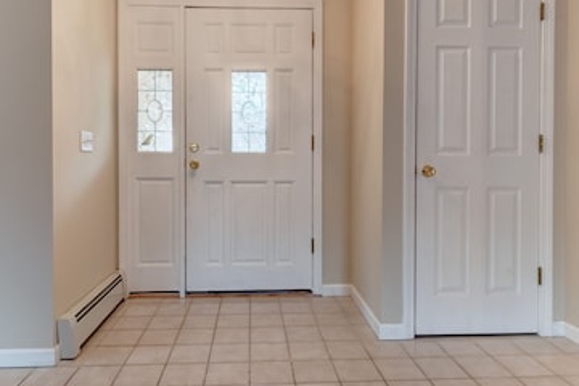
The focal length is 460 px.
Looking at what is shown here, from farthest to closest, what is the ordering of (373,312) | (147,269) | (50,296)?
(147,269) → (373,312) → (50,296)

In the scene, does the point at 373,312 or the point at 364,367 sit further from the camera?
the point at 373,312

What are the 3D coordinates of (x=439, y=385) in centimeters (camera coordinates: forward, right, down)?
(212, 66, 85)

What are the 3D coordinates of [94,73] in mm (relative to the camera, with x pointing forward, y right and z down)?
(2748, -1219, -748)

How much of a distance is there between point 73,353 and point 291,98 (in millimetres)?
2107

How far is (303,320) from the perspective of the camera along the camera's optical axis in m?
2.89

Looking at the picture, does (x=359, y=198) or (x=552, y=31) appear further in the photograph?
(x=359, y=198)

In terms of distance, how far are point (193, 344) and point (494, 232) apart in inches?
70.2

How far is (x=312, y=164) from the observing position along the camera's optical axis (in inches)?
132

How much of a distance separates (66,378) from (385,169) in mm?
1888

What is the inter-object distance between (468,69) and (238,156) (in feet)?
5.33

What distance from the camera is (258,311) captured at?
306cm

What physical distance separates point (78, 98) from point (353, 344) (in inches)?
80.2

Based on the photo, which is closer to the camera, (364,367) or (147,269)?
(364,367)

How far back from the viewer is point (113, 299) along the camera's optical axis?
297 centimetres

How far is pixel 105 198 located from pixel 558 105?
2.82 metres

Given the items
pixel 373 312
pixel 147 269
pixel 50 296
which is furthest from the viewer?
pixel 147 269

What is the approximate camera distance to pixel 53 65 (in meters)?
2.14

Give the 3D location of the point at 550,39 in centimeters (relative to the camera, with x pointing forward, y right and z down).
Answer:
(256, 145, -86)

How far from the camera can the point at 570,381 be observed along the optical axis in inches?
85.8

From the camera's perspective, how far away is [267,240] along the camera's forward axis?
3.40 metres

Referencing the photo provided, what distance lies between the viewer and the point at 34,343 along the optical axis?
2222 mm

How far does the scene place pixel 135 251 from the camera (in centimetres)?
332
